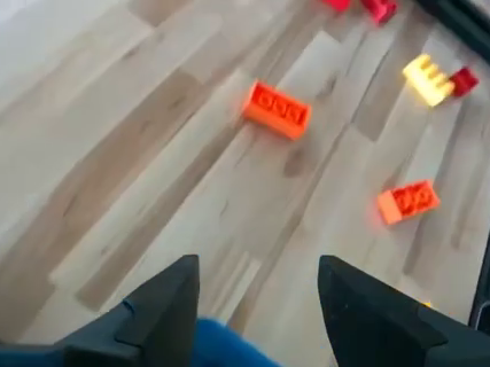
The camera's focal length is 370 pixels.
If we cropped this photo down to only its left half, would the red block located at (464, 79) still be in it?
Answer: no
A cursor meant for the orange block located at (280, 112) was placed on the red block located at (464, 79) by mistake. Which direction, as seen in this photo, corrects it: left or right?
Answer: left
